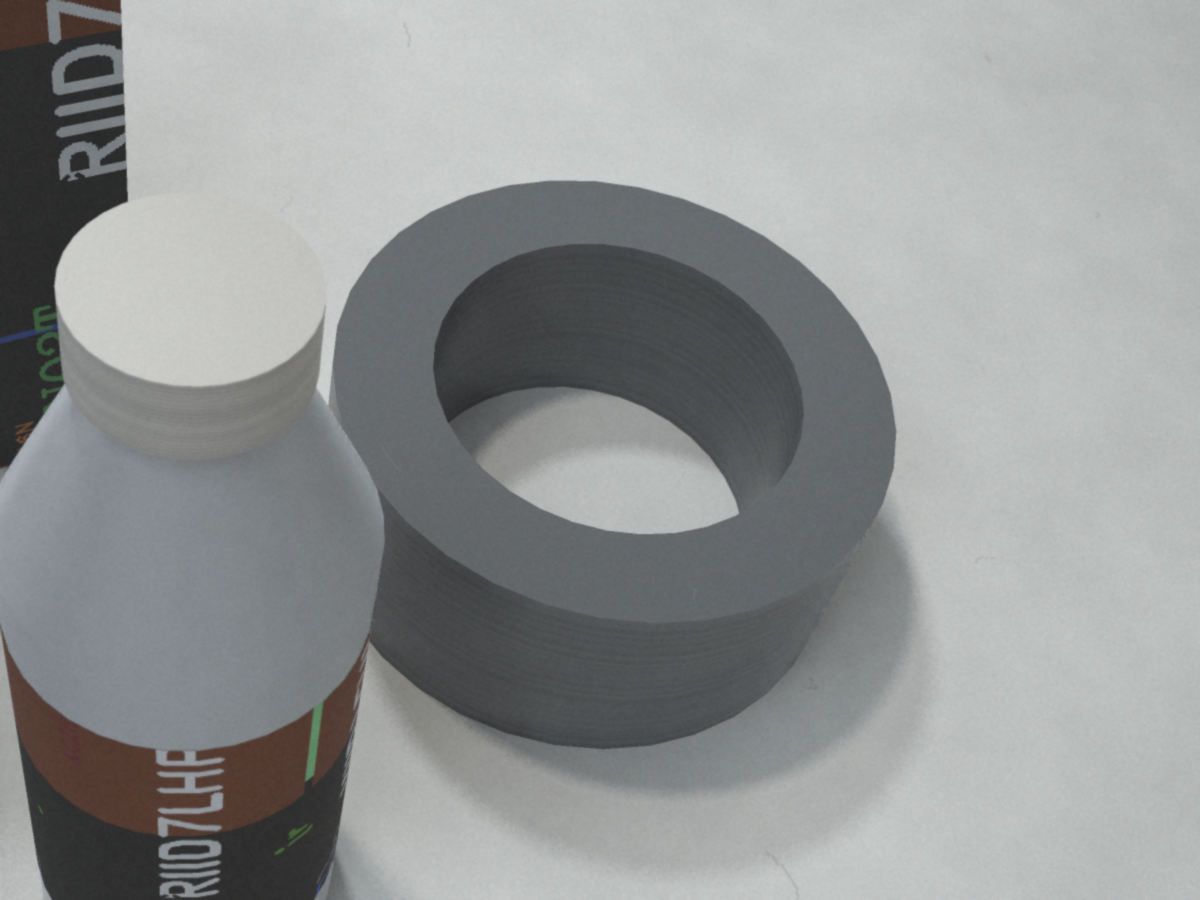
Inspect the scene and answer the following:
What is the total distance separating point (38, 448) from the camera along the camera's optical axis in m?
0.209

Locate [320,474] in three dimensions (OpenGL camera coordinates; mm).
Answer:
(-35, -3, -211)

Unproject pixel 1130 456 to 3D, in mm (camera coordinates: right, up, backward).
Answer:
(132, -2, -420)

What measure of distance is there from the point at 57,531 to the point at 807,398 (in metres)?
0.178

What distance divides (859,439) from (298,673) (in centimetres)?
15.6

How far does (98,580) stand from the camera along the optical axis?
0.204 meters

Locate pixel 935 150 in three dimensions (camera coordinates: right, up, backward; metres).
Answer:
(0.096, 0.086, -0.480)

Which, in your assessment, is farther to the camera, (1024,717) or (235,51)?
(235,51)

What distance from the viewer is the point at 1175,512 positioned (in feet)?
1.349

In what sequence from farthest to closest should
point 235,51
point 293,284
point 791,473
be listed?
point 235,51, point 791,473, point 293,284

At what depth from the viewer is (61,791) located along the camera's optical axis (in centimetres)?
24.2

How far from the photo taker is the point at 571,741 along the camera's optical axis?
13.29 inches

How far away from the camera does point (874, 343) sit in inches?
16.82

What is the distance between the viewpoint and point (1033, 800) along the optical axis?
35.2cm

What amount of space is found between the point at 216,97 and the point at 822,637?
211 mm

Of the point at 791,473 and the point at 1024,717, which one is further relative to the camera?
the point at 1024,717

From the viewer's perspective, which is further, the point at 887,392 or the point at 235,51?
the point at 235,51

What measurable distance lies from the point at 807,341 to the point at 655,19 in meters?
0.175

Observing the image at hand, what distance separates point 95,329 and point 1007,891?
230mm

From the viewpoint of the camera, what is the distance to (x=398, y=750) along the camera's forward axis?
332mm

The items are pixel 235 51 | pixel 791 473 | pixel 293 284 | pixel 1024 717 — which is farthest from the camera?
pixel 235 51

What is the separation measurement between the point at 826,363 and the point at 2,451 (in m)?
0.173

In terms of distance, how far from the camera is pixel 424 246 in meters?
0.351
